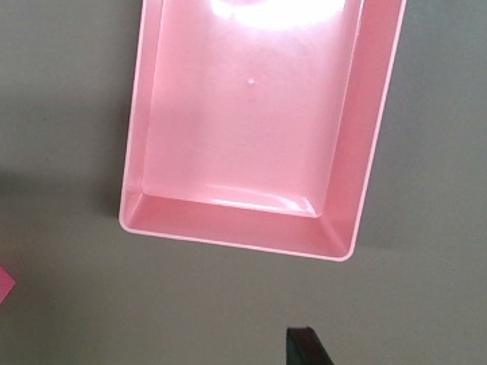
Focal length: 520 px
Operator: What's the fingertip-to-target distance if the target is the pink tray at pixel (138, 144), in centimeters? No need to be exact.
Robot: 41
